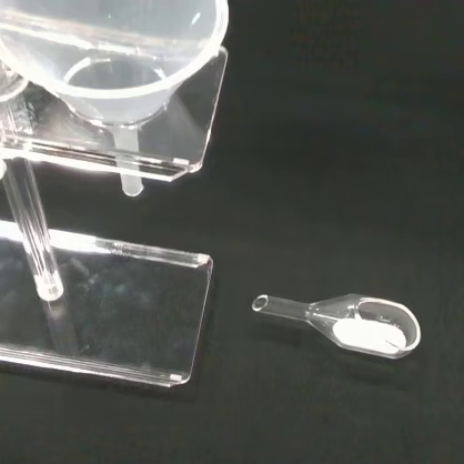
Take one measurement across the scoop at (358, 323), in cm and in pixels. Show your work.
Real size ≈ 10.6 cm
Endpoints: (254, 301), (419, 336)
Size in the image = √((419 - 254)² + (336 - 301)²) = 169 px
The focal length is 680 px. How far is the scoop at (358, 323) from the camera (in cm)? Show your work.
Distance = focal length × real size / size in the image = 680 × 10.6 / 169 = 42.7 cm
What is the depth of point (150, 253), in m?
0.46
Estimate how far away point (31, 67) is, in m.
0.25
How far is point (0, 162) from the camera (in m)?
0.30
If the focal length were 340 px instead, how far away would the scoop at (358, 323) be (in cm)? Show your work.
Distance = focal length × real size / size in the image = 340 × 10.6 / 169 = 21.3 cm
